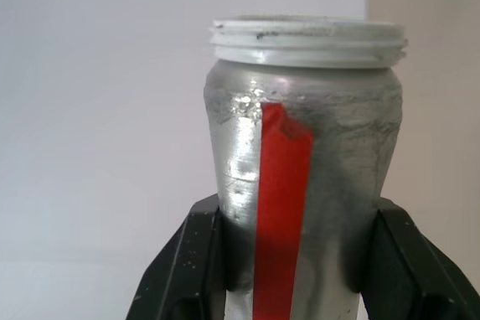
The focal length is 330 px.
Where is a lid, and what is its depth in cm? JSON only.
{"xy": [305, 41], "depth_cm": 5.7}
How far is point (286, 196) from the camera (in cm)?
6.3
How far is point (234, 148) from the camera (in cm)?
6.8
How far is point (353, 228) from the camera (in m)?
0.071
